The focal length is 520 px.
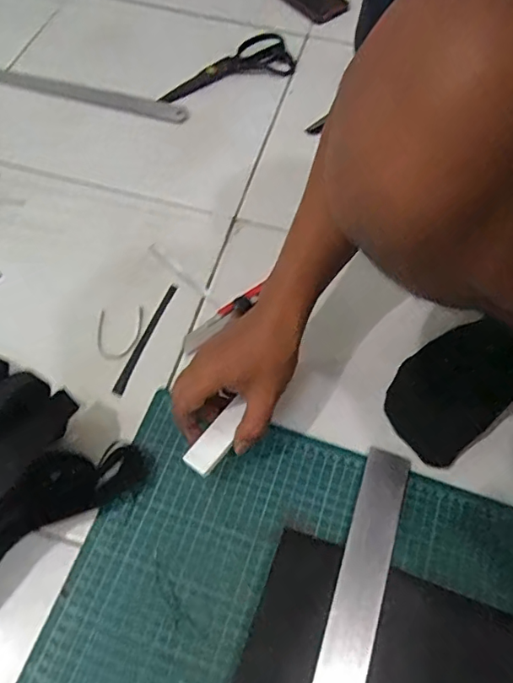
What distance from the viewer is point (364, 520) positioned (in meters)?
0.47

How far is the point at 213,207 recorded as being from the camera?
657mm

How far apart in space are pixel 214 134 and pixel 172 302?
0.882 feet

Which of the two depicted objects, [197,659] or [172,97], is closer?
[197,659]

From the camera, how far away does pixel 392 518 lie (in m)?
0.47

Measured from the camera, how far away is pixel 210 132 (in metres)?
0.71

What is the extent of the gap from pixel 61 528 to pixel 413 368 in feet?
1.21

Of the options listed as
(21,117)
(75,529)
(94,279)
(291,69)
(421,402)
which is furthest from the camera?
(291,69)

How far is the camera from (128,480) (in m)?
0.48

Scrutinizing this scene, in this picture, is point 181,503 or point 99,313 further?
point 99,313

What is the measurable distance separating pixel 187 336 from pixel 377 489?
0.796ft

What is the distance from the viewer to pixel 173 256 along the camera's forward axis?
0.61m

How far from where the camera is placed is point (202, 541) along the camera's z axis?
462 millimetres

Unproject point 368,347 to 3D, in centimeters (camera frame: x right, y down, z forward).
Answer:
(11.8, 0.7, 55.3)

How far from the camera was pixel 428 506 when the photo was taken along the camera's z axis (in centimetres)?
48.3

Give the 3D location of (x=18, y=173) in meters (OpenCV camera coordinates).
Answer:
(-0.299, -0.212, 0.660)

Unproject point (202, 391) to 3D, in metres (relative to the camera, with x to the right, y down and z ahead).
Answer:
(-0.045, 0.041, 0.432)

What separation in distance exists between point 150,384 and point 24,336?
0.14 meters

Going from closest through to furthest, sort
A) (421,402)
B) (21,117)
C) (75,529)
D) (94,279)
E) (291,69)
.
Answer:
(75,529)
(421,402)
(94,279)
(21,117)
(291,69)

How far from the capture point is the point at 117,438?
492mm

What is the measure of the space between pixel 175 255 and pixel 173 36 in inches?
18.92

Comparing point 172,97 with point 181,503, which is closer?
point 181,503

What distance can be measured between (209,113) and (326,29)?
274 millimetres
